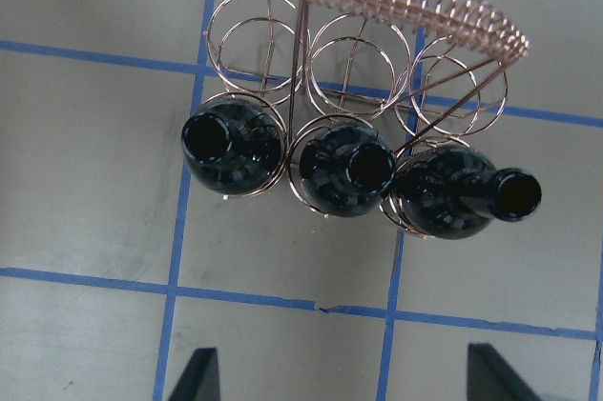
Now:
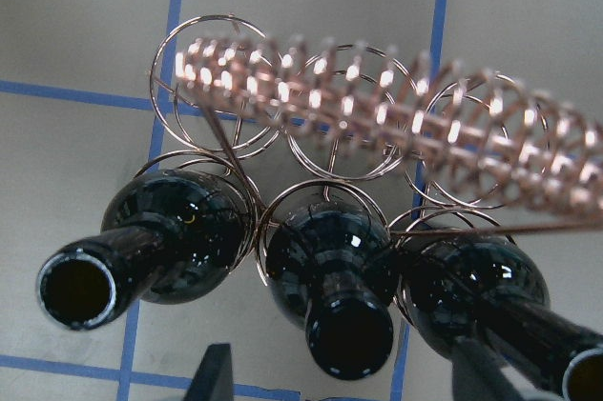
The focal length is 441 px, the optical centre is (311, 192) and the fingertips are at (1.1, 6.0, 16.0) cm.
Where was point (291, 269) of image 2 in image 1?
[320, 165]
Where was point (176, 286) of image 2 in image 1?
[237, 179]
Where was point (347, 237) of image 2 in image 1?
[360, 141]
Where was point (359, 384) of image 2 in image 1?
[363, 292]
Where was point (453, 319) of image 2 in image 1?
[435, 202]
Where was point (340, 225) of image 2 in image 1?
[353, 134]
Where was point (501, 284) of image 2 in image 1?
[465, 167]
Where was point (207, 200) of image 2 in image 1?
[259, 118]
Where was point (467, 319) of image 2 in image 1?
[443, 198]
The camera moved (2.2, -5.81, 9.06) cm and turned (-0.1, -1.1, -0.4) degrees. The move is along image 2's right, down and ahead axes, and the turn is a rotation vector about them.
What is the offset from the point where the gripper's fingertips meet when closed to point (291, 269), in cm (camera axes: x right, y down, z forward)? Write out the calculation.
Match in image 1: (320, 165)
Lens distortion: small
With the camera's turn undone = (320, 165) rotated by (0.1, 1.1, 0.4) degrees = (329, 164)
Parallax in y = 164 - 269 = -105 px
Pixels from centre = 164 - 192 = -28 px
Depth = (focal length * move down - pixels from centre * move ahead) / parallax = (441 * (-5.81) - (-28) * 9.06) / (-105) = (-2562.21 - (-253.68)) / (-105) = -2308.53 / (-105) = 22.0 cm
Right of the camera = (x - centre x) * depth / focal length = (291 - 311) * 22.0 / 441 = -1.0 cm
Down from the camera = (y - centre y) * depth / focal length = (269 - 192) * 22.0 / 441 = 3.8 cm
From the fingertips = (right, down, depth) - fingertips = (-1.0, 3.8, 22.0) - (1.1, 6.0, 16.0) = (-2.1, -2.2, 6.0) cm
Between the fingers? no
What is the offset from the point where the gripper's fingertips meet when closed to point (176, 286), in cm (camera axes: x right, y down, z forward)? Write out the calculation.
Match in image 1: (237, 179)
Lens distortion: small
With the camera's turn undone = (237, 179) rotated by (0.1, 1.1, 0.4) degrees = (246, 178)
Parallax in y = 178 - 286 = -108 px
Pixels from centre = 178 - 192 = -14 px
Depth = (focal length * move down - pixels from centre * move ahead) / parallax = (441 * (-5.81) - (-14) * 9.06) / (-108) = (-2562.21 - (-126.84)) / (-108) = -2435.37 / (-108) = 22.5 cm
Right of the camera = (x - centre x) * depth / focal length = (176 - 311) * 22.5 / 441 = -6.9 cm
Down from the camera = (y - centre y) * depth / focal length = (286 - 192) * 22.5 / 441 = 4.8 cm
From the fingertips = (right, down, depth) - fingertips = (-6.9, 4.8, 22.5) - (1.1, 6.0, 16.0) = (-8.0, -1.2, 6.5) cm
Between the fingers? no
